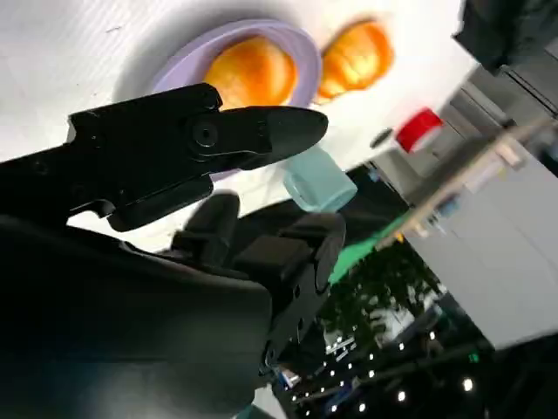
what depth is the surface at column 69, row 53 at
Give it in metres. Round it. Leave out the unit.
0.2

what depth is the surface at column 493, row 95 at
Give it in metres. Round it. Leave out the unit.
2.1

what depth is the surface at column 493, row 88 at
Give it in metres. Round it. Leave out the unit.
2.1

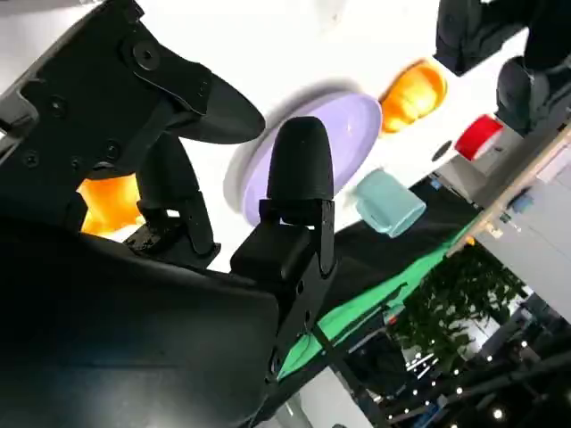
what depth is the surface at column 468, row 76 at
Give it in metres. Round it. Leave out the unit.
0.5

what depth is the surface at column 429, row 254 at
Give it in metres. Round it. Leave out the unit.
1.1

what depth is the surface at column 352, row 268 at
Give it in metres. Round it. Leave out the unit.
0.9

